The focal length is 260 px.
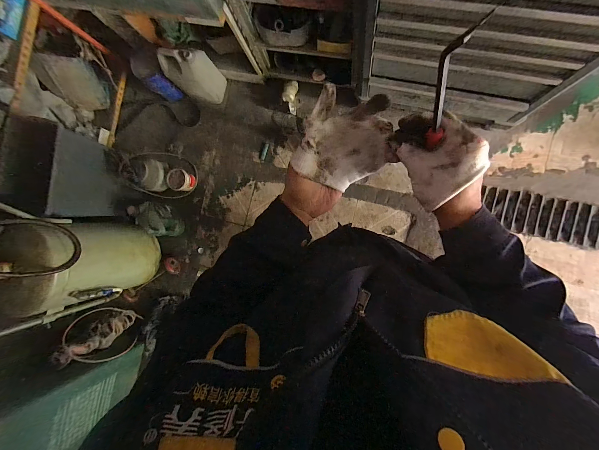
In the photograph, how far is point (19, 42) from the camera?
115.8cm

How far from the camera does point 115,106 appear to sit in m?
1.673

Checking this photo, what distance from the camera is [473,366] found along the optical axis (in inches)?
8.08

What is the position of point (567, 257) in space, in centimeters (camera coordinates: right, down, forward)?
(132.1, 15.7, 129.4)

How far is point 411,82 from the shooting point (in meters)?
1.068

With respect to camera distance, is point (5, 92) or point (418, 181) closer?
point (418, 181)

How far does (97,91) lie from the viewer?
5.098 ft

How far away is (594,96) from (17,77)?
2.737 meters

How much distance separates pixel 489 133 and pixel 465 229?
136.2 centimetres

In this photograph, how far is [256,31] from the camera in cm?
121.1

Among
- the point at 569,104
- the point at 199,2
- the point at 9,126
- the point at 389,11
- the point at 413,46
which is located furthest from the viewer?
the point at 569,104

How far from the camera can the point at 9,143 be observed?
1.125 m

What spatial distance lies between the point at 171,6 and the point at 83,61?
2.399ft

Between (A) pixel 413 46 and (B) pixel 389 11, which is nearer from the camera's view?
(B) pixel 389 11

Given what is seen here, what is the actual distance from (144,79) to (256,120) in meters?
0.722

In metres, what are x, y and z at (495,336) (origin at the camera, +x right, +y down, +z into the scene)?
(0.165, 0.094, 0.221)

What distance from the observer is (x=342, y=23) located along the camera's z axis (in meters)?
1.064

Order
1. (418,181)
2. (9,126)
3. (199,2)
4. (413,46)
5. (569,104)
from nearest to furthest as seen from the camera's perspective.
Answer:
1. (418,181)
2. (413,46)
3. (199,2)
4. (9,126)
5. (569,104)

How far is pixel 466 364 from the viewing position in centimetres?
20.6

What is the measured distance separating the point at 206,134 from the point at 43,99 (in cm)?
79.6

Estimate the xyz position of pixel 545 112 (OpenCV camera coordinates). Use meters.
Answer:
(1.267, -0.579, 1.347)

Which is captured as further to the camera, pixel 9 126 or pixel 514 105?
pixel 9 126

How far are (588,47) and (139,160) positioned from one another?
1.831m
